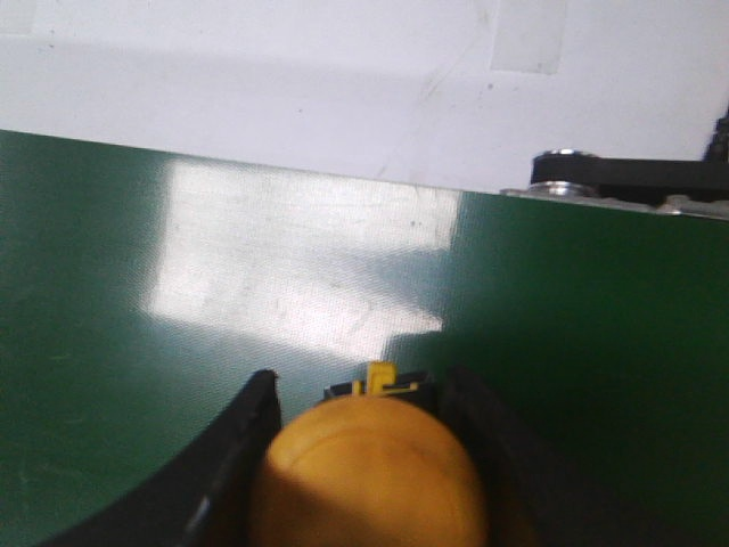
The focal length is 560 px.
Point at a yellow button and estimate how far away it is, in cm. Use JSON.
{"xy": [370, 472], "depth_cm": 8.5}
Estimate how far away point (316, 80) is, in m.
0.28
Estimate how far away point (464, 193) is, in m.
0.19
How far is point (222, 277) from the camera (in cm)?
19.5
